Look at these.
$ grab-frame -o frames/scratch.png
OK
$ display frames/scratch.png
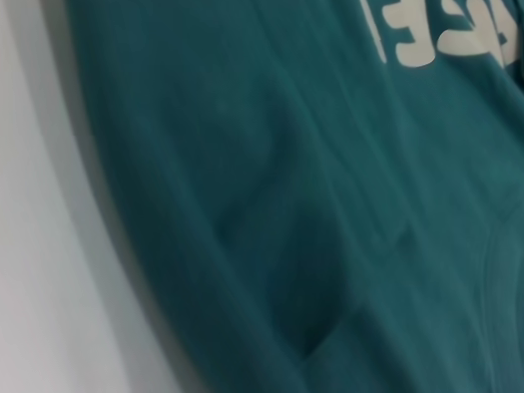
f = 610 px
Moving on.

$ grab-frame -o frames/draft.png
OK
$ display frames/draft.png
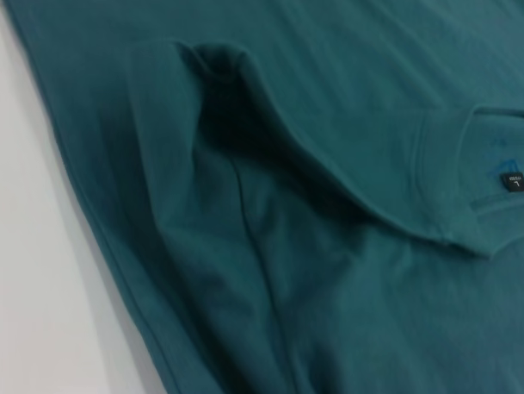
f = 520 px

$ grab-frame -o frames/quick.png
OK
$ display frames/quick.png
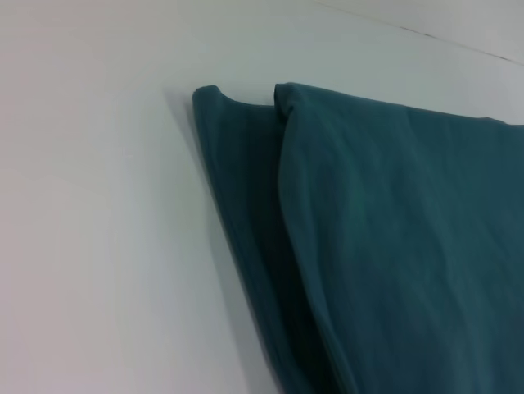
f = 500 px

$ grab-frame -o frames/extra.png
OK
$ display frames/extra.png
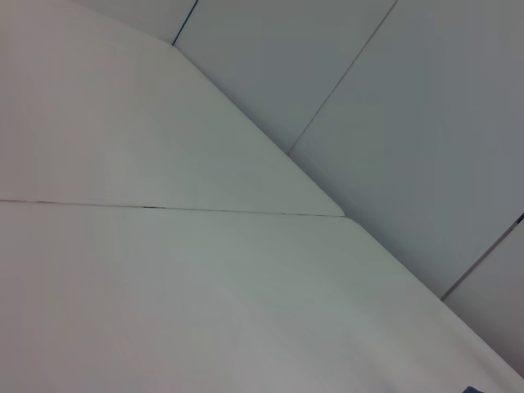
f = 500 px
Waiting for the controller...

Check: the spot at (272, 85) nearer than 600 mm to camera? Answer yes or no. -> No
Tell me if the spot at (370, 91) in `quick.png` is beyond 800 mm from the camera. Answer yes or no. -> No
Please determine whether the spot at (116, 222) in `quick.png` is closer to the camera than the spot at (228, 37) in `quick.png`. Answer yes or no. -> Yes
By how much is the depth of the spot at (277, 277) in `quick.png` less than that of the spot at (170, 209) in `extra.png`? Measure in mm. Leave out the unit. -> 278
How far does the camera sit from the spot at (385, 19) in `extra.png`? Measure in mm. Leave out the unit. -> 872
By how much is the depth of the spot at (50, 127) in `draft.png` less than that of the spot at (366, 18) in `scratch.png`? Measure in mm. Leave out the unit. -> 40
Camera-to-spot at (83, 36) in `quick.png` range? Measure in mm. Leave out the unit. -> 270
